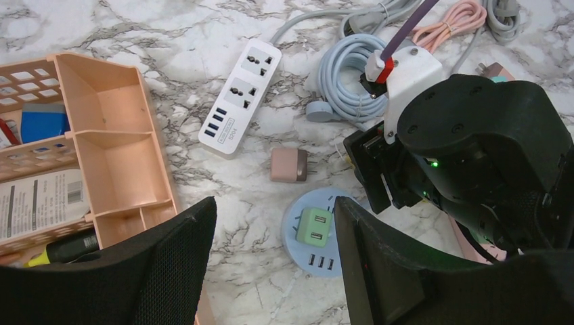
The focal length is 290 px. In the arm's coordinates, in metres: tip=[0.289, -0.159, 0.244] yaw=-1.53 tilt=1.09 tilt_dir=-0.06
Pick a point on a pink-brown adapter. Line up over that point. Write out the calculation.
Pink-brown adapter: at (289, 164)
Where the gripper would land: (248, 217)
Gap right in the image ≈ 0.047 m
Gap up in the image ≈ 0.063 m
Image right, in the arm's axes = (cos(yaw), sin(yaw)) = (cos(-1.53), sin(-1.53)) = (0.041, -0.999)
Image up, in the arm's axes = (-sin(yaw), cos(yaw)) = (0.999, 0.041)
Move = gap right × image right + gap up × image up = 0.047 × (0.041, -0.999) + 0.063 × (0.999, 0.041) = (0.065, -0.044) m
New position = tip + move = (0.289, -0.159) + (0.065, -0.044) = (0.354, -0.203) m
Distance to move = √(0.065² + (-0.044)²) = 0.078 m
Lined up before the move (within 0.02 m)? 0.078 ≥ 0.02, so no
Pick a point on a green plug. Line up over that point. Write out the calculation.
Green plug: at (314, 227)
Where the gripper would land: (248, 217)
Gap right in the image ≈ 0.065 m
Gap up in the image ≈ -0.013 m
Image right, in the arm's axes = (cos(yaw), sin(yaw)) = (cos(-1.53), sin(-1.53)) = (0.041, -0.999)
Image up, in the arm's axes = (-sin(yaw), cos(yaw)) = (0.999, 0.041)
Move = gap right × image right + gap up × image up = 0.065 × (0.041, -0.999) + (-0.013) × (0.999, 0.041) = (-0.010, -0.065) m
New position = tip + move = (0.289, -0.159) + (-0.010, -0.065) = (0.279, -0.224) m
Distance to move = √((-0.010)² + (-0.065)²) = 0.066 m
Lined up before the move (within 0.02 m)? 0.066 ≥ 0.02, so no
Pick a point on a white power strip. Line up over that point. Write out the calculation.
White power strip: at (241, 94)
Where the gripper would land: (248, 217)
Gap right in the image ≈ -0.015 m
Gap up in the image ≈ 0.151 m
Image right, in the arm's axes = (cos(yaw), sin(yaw)) = (cos(-1.53), sin(-1.53)) = (0.041, -0.999)
Image up, in the arm's axes = (-sin(yaw), cos(yaw)) = (0.999, 0.041)
Move = gap right × image right + gap up × image up = -0.015 × (0.041, -0.999) + 0.151 × (0.999, 0.041) = (0.150, 0.021) m
New position = tip + move = (0.289, -0.159) + (0.150, 0.021) = (0.439, -0.138) m
Distance to move = √(0.150² + 0.021²) = 0.151 m
Lined up before the move (within 0.02 m)? 0.151 ≥ 0.02, so no
